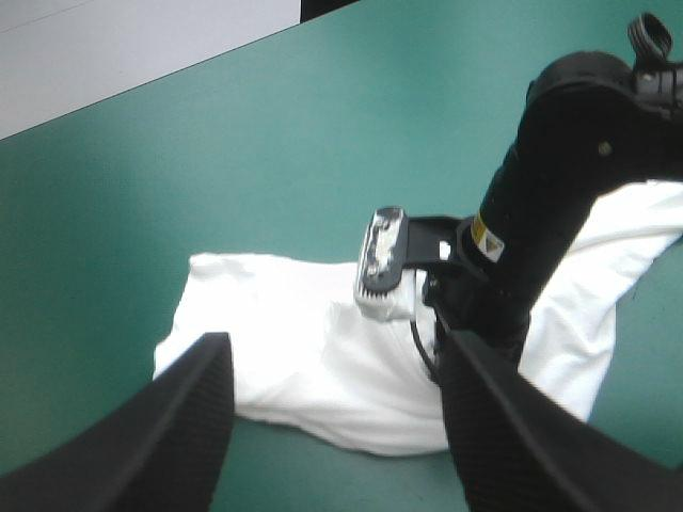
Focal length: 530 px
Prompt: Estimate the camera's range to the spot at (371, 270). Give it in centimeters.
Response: The depth is 34.0 cm.

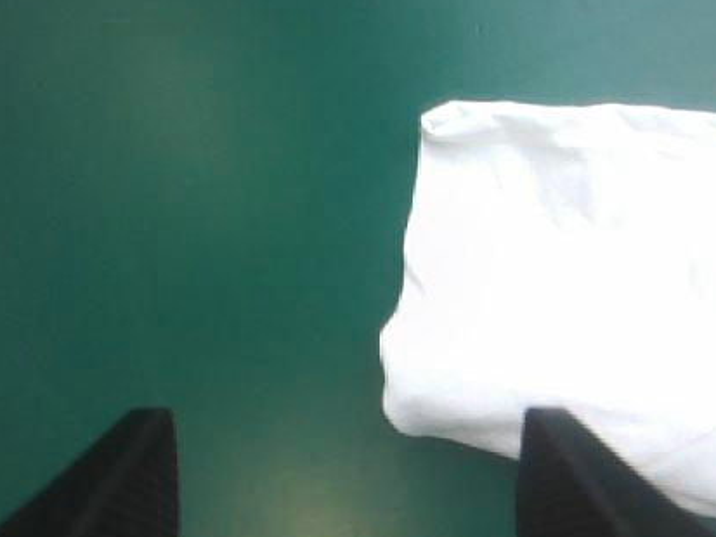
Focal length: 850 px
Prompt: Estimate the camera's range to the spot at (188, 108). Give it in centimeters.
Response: The depth is 40.0 cm.

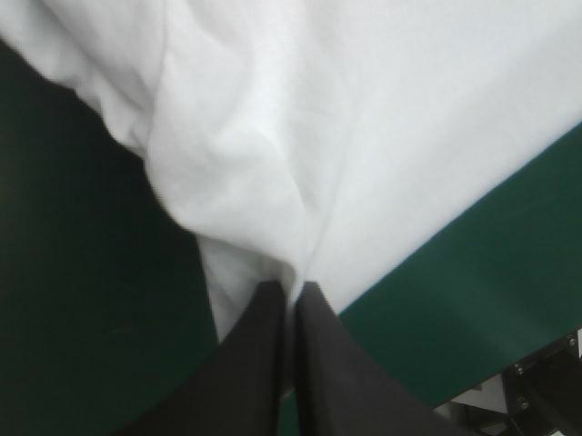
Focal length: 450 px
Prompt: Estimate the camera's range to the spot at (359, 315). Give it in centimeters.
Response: The depth is 20.7 cm.

